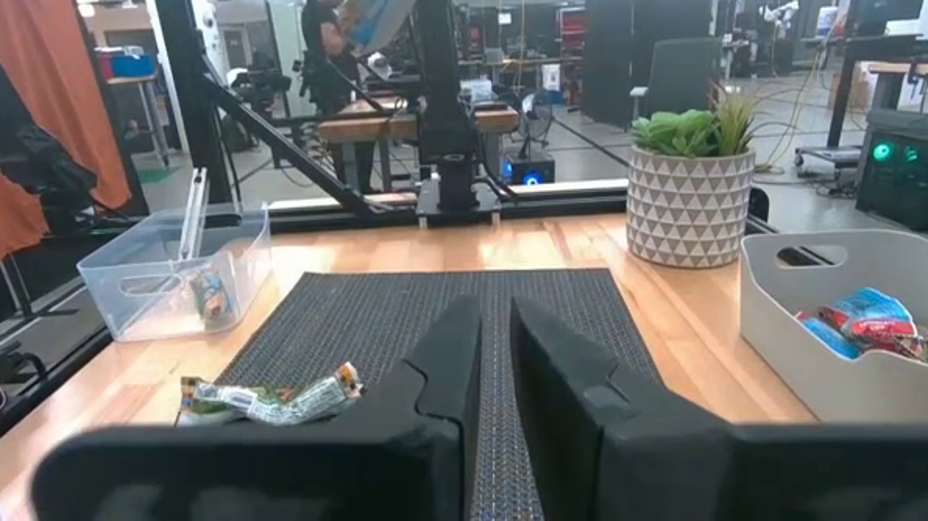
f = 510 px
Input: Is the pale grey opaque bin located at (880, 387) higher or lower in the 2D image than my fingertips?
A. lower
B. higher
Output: A
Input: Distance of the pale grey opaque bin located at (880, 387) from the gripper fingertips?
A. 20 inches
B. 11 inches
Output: B
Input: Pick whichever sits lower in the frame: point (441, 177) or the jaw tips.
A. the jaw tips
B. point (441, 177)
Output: A
